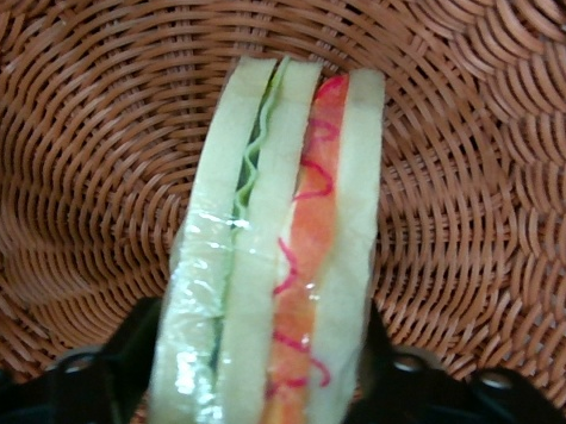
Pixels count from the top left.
[request] Robot, how far forward along the approach axis is the basket at x=89, y=6 from your fingertips? Roughly is fine.
[reply] About 2 centimetres
[request] In image terms, is the basket at x=89, y=6 left of the end effector? Yes or no?
[reply] Yes
